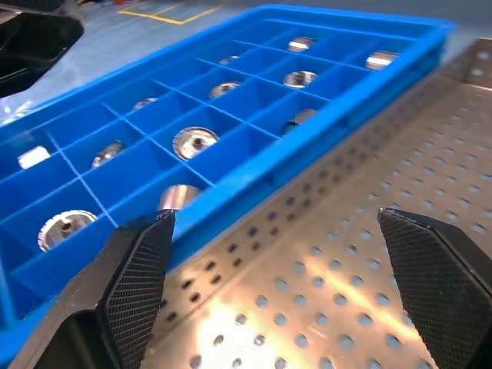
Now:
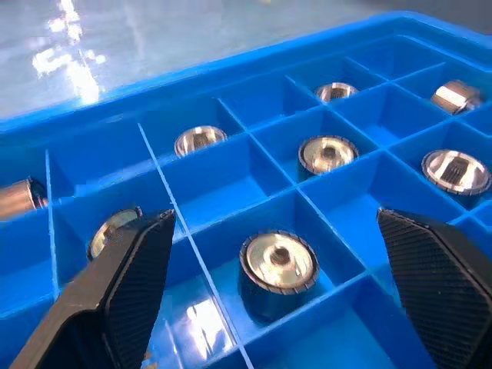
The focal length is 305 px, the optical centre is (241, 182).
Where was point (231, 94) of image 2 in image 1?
[164, 74]
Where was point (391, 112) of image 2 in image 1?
[266, 63]
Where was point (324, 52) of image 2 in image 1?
[218, 38]
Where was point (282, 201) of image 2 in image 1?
[200, 111]
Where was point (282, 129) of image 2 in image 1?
[198, 84]
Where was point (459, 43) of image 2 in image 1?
[295, 14]
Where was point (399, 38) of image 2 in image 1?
[265, 21]
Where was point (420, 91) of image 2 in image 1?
[283, 48]
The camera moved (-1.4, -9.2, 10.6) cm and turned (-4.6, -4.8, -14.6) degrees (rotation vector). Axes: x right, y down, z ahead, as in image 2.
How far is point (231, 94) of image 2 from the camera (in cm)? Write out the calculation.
Match in image 1: (164, 74)
Lens distortion: small
Corrected for the turn = (164, 74) rotated by (4.6, 4.8, 14.6) degrees = (221, 34)
Parallax in y = 34 - 94 = -60 px
Pixels from centre = 34 - 182 = -148 px
Depth = (focal length * move down - pixels from centre * move ahead) / parallax = (305 * (-9.2) - (-148) * 10.6) / (-60) = (-2806 - (-1568.8)) / (-60) = -1237.2 / (-60) = 20.6 cm
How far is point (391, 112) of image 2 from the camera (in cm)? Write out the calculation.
Match in image 1: (266, 63)
Lens distortion: small
Corrected for the turn = (266, 63) rotated by (4.6, 4.8, 14.6) degrees = (327, 46)
Parallax in y = 46 - 112 = -66 px
Pixels from centre = 46 - 182 = -136 px
Depth = (focal length * move down - pixels from centre * move ahead) / parallax = (305 * (-9.2) - (-136) * 10.6) / (-66) = (-2806 - (-1441.6)) / (-66) = -1364.4 / (-66) = 20.7 cm
